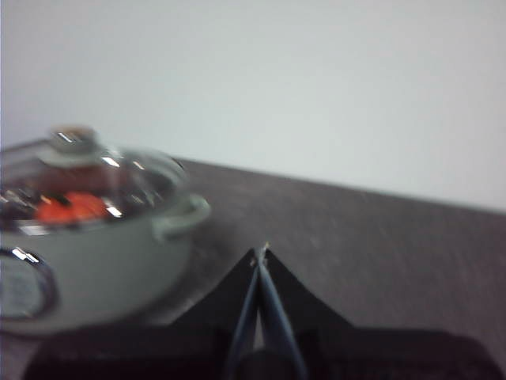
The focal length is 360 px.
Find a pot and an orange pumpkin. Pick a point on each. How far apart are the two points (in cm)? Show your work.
Pot: pixel (96, 262), depth ≈ 32.6 cm
Orange pumpkin: pixel (72, 207), depth ≈ 40.2 cm
Gap in the image plane ≈ 7.7 cm
Depth gap = 40.2 - 32.6 = 7.6 cm
Total distance = sqrt(gap in the image plane^2 + depth gap^2) = sqrt(7.7^2 + 7.6^2) = 10.8 cm
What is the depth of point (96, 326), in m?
0.35
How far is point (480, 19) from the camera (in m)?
0.62
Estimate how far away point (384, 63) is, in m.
0.70
